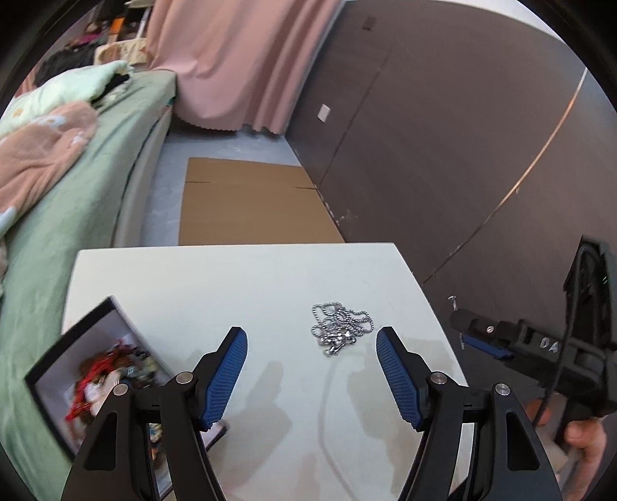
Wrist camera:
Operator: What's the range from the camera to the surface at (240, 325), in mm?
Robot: around 207 millimeters
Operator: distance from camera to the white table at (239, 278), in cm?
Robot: around 24 centimeters
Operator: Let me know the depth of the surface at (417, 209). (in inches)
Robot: around 28 inches
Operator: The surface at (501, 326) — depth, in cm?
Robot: around 12 centimeters
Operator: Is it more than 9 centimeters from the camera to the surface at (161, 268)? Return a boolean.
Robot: true
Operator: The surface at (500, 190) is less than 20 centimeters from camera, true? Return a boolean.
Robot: false
